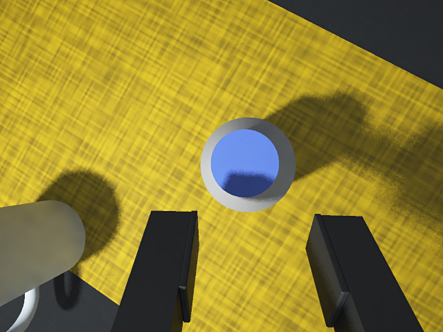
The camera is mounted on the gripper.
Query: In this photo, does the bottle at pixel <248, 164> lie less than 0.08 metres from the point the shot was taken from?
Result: Nope.
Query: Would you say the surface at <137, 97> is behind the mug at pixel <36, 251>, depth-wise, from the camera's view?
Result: Yep.
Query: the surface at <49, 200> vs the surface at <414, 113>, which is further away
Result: The surface at <49, 200>.
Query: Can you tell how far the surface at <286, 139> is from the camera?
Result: 0.151 metres.
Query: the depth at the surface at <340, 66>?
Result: 0.221 metres.
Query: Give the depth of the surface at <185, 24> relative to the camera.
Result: 0.237 metres.
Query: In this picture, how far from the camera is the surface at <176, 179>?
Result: 0.237 metres.
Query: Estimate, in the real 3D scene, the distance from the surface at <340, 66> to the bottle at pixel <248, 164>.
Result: 0.150 metres.
